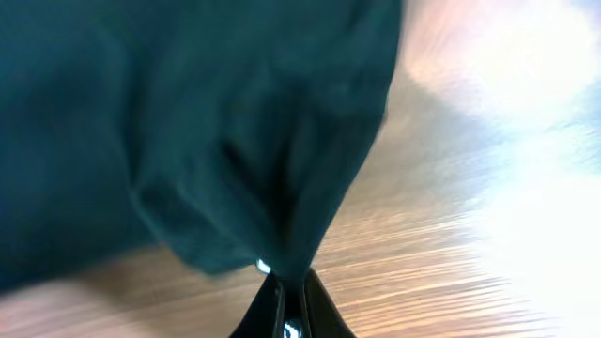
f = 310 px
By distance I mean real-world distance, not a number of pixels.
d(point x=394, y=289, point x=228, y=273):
131 mm
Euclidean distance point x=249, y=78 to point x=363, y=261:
156 mm
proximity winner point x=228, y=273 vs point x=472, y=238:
Point x=472, y=238
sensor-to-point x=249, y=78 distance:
201 mm
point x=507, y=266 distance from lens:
217 mm
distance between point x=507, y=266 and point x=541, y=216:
42 mm
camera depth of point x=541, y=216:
204 mm
